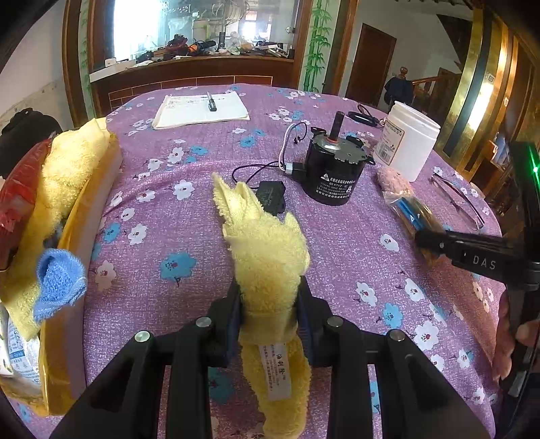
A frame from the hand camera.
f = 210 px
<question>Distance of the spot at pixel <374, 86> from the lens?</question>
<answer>331.7 centimetres.</answer>
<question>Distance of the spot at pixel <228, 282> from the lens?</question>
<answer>13.9 centimetres.</answer>
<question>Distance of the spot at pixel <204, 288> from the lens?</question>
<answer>13.4 centimetres.</answer>
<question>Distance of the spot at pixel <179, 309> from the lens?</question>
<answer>12.1 centimetres.</answer>
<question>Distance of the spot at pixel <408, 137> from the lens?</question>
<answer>21.9 centimetres.</answer>
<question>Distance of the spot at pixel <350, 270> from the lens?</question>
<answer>15.4 centimetres.</answer>
